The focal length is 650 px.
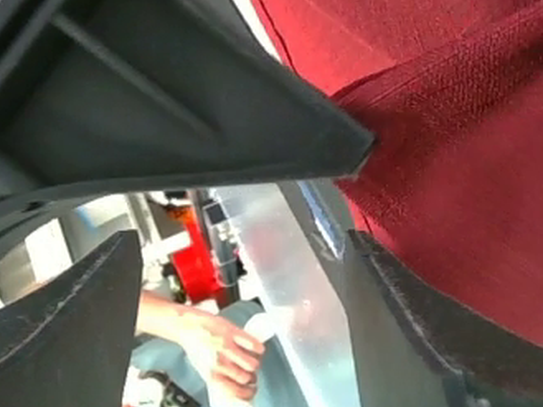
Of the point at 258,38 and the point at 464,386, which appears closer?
the point at 464,386

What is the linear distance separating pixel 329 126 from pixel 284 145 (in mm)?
12

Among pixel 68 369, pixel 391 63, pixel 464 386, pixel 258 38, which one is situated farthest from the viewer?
pixel 258 38

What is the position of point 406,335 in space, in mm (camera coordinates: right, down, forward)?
(18, 18, 89)

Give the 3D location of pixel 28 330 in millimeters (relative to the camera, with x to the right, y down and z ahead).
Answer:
(-34, 18, 91)

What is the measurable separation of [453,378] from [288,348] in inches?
32.58

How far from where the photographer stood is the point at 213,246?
1058 millimetres

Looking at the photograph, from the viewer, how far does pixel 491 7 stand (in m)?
0.175

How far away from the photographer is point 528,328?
0.610 feet

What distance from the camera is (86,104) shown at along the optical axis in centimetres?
15.2

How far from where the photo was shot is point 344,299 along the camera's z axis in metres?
0.476

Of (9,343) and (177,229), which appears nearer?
(9,343)

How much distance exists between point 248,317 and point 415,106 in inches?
40.50

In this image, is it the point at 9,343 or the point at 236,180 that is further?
the point at 236,180

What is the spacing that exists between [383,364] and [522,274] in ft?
0.272

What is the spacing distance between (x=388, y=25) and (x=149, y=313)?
768 mm

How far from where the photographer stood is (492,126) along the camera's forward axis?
0.153m

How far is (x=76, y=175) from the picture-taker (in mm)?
154

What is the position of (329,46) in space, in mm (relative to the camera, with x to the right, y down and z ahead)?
(26, -72, 293)

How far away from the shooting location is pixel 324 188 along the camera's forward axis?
420 mm

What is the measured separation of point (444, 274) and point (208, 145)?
71mm

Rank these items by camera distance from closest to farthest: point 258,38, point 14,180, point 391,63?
point 14,180 < point 391,63 < point 258,38

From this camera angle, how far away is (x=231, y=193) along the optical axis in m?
0.817
